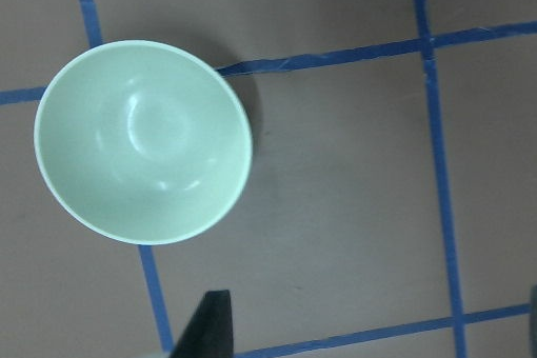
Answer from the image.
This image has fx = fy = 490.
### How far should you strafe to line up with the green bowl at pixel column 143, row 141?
Estimate: 16 cm left.

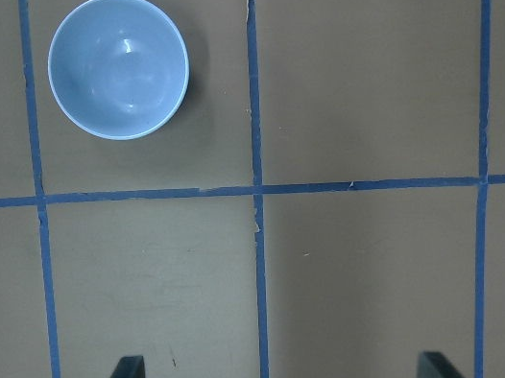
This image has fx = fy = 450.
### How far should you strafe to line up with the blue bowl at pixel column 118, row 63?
Estimate: 15 cm left.

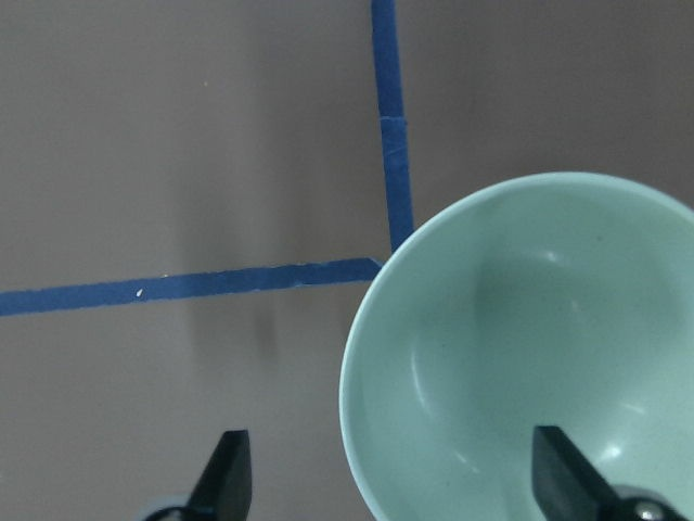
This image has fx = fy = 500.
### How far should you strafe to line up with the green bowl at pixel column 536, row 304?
Estimate: 6 cm right.

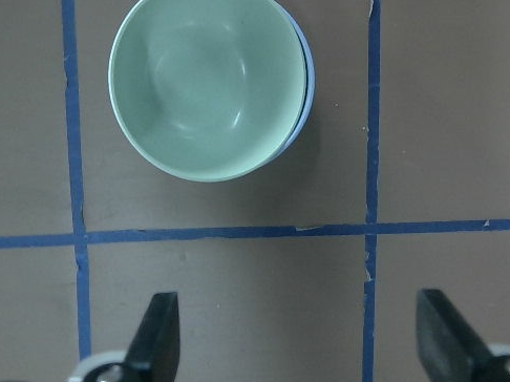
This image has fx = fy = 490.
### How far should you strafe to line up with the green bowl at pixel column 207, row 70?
Estimate: 5 cm left.

